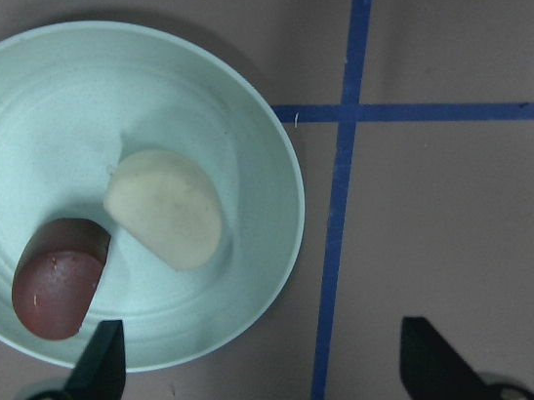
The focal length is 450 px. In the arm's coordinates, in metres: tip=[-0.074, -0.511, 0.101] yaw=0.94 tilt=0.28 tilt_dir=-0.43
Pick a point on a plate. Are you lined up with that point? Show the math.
Plate: at (20, 141)
Spot straight below the gripper: (236, 203)
Error right in the picture: about -0.112 m
Error up in the picture: about 0.040 m
Picture right, in the arm's axes = (cos(yaw), sin(yaw)) = (cos(0.94), sin(0.94)) = (0.590, 0.808)
Picture up, in the arm's axes = (-sin(yaw), cos(yaw)) = (-0.808, 0.590)
Move = error right * picture right + error up * picture up = -0.112 * (0.590, 0.808) + 0.040 * (-0.808, 0.590) = (-0.098, -0.067) m
New position = tip + move = (-0.074, -0.511) + (-0.098, -0.067) = (-0.172, -0.578) m
Length of the move = sqrt((-0.098)^2 + (-0.067)^2) = 0.119 m
Lined up (within 0.02 m)? 0.119 >= 0.02, so no
